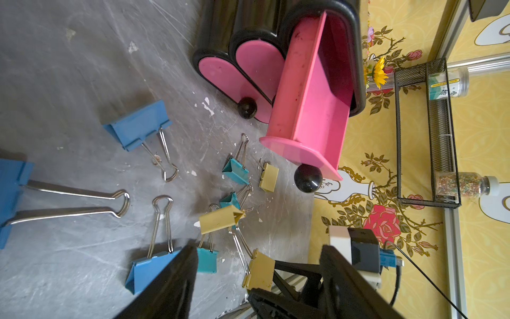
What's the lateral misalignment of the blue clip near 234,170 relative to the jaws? I'd say 0.03 meters to the left.
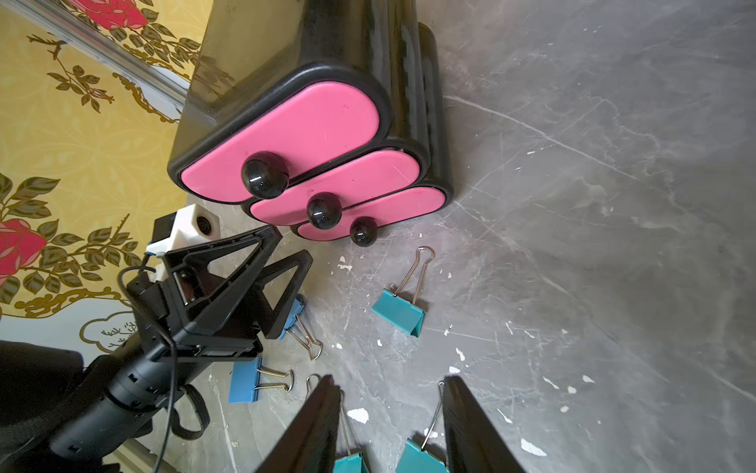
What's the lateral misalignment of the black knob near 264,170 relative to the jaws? I'd say 0.08 meters to the left.
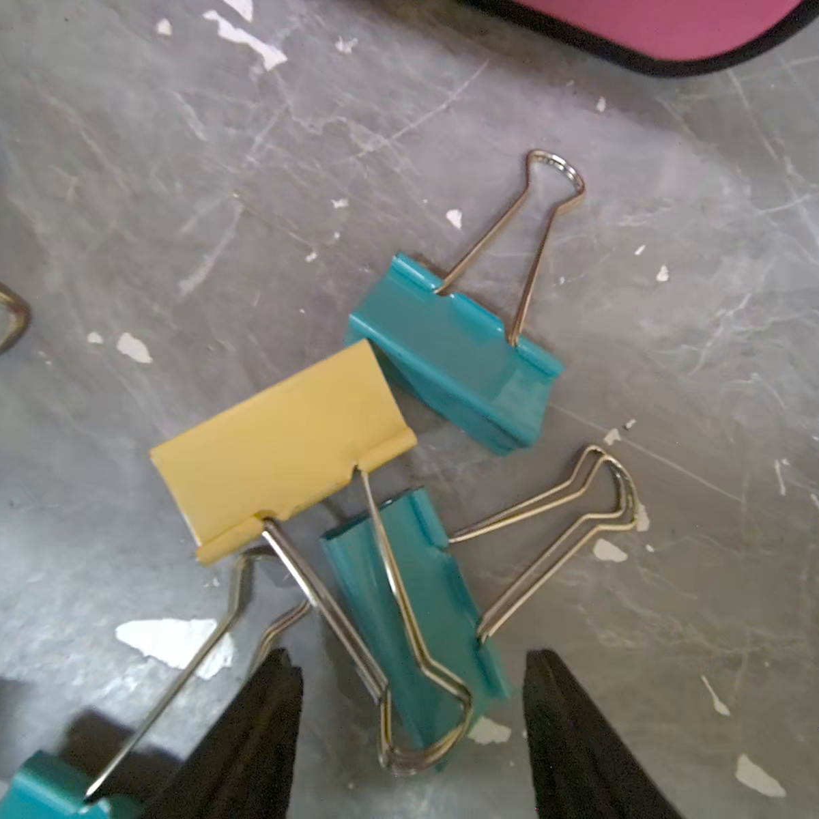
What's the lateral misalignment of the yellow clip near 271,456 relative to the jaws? I'd say 0.03 meters to the left.
